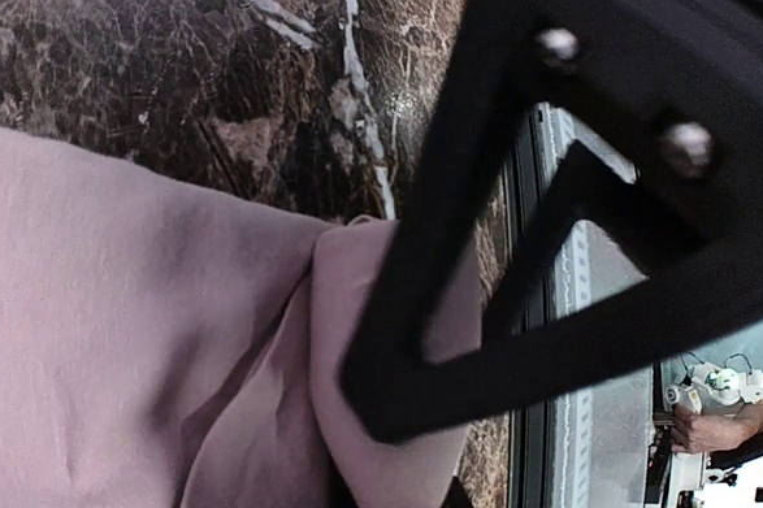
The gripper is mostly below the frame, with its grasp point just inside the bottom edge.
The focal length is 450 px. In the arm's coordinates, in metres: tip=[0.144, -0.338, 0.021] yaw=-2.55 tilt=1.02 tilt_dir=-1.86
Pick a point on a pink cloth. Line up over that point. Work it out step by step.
Pink cloth: pixel (160, 313)
Going straight down, the gripper lands at: (403, 496)
Error right in the image ≈ -0.047 m
Error up in the image ≈ 0.041 m
Image right, in the arm's axes = (cos(yaw), sin(yaw)) = (cos(-2.55), sin(-2.55)) = (-0.830, -0.558)
Image up, in the arm's axes = (-sin(yaw), cos(yaw)) = (0.558, -0.830)
Move = error right · image right + error up · image up = -0.047 · (-0.830, -0.558) + 0.041 · (0.558, -0.830) = (0.062, -0.008) m
Goal = tip + move = (0.144, -0.338) + (0.062, -0.008) = (0.206, -0.346) m
Length of the move = √(0.062² + (-0.008)²) = 0.063 m
Lined up before moving (within 0.02 m)? 0.063 ≥ 0.02, so no
